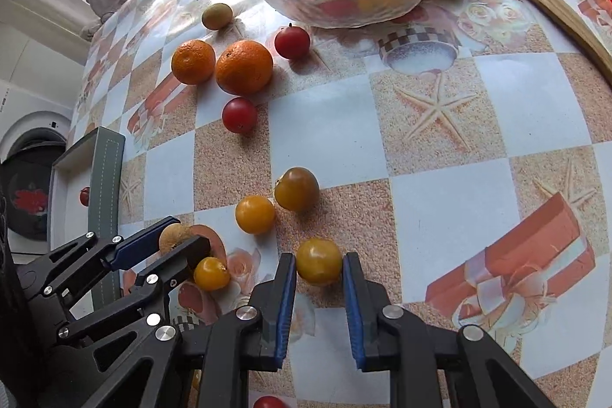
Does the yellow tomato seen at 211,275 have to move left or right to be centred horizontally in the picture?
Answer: Right.
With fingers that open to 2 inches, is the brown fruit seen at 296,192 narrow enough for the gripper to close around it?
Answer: Yes.
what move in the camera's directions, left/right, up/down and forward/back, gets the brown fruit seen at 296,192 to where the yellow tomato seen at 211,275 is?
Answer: Left by 2.1 inches / down by 1.9 inches / forward by 0.6 inches.
